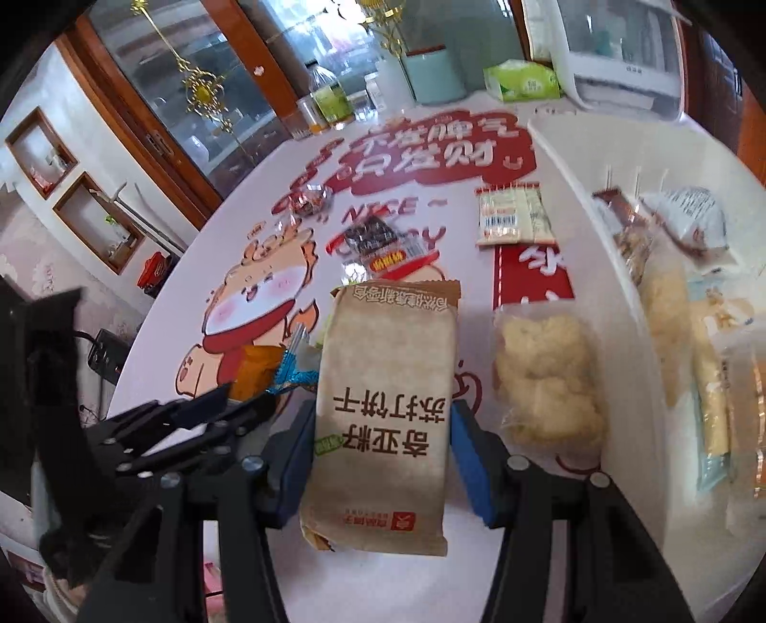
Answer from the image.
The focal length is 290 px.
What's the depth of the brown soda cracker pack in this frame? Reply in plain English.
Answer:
It's 11.2 centimetres away.
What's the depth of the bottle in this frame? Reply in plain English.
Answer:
It's 51.5 centimetres away.
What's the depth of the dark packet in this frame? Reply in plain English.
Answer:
It's 25.9 centimetres away.
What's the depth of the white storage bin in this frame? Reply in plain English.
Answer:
It's 8.9 centimetres away.
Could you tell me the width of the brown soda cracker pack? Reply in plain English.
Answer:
5.3 centimetres, roughly.
